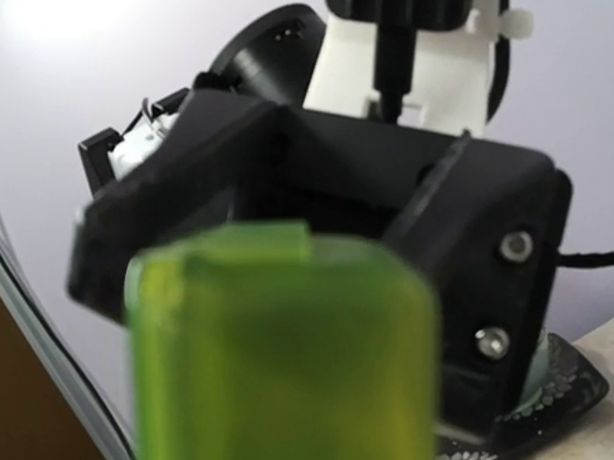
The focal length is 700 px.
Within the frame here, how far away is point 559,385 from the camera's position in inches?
27.45

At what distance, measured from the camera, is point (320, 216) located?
170mm

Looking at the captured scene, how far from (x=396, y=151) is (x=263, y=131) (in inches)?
1.22

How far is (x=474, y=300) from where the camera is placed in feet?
0.477

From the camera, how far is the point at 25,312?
81.8 cm

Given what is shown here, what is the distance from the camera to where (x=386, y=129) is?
16.1cm

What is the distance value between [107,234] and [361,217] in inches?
3.01

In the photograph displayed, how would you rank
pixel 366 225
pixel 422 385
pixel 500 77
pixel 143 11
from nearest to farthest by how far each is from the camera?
1. pixel 422 385
2. pixel 366 225
3. pixel 500 77
4. pixel 143 11

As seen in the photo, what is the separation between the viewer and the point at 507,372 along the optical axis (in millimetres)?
143

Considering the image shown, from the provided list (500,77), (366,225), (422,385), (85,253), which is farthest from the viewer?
(500,77)

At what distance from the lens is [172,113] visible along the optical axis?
18.51 inches

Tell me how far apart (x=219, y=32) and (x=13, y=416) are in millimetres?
1062

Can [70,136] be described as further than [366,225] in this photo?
Yes

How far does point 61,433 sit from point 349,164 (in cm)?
145.8

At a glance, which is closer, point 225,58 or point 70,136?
point 225,58

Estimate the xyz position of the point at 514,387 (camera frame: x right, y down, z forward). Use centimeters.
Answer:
(5.1, 3.9, 16.7)

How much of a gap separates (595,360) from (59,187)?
0.650 m

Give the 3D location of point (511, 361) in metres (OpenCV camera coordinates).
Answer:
(0.044, 0.028, 0.146)

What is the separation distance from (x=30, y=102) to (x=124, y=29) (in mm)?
145

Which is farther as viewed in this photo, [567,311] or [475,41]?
[567,311]

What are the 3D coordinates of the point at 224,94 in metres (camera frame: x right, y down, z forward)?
(-0.020, -0.032, 0.165)

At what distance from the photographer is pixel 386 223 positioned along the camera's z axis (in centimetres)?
16.5

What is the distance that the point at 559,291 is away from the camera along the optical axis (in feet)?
2.725
